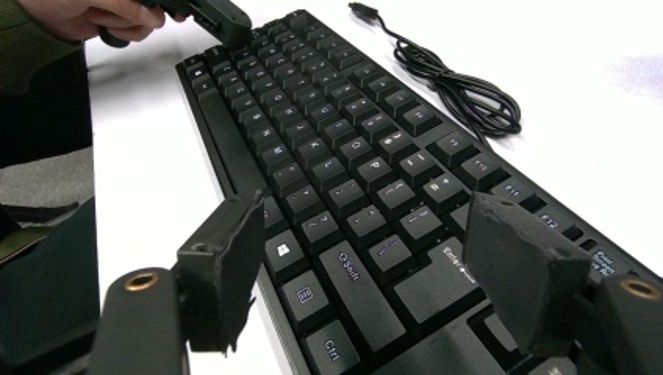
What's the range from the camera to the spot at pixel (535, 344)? Roughly 6.8 cm.
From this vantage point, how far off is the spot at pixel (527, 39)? Roughly 25.7 cm.
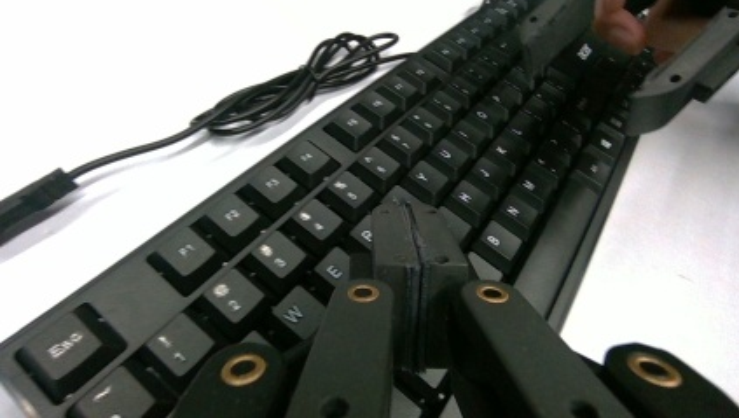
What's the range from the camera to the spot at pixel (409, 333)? Roughly 7.8 cm.
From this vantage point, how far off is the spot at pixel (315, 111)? Roughly 20.2 cm.
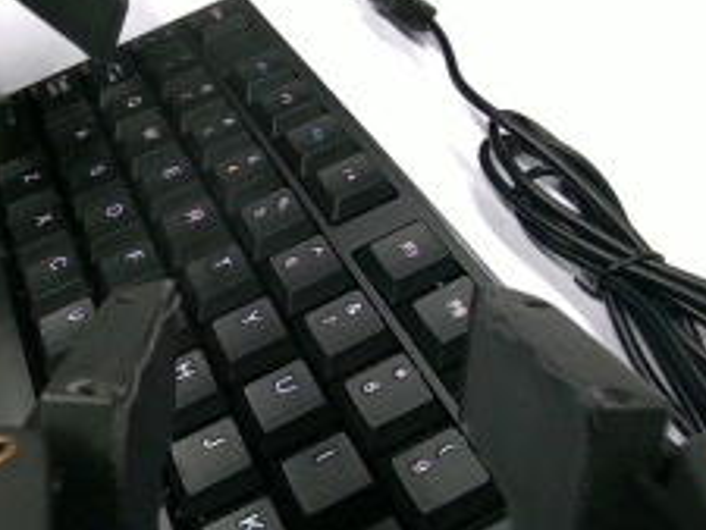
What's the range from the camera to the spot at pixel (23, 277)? Roughly 17.2 cm.
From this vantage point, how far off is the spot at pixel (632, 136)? Roughly 21.3 cm.
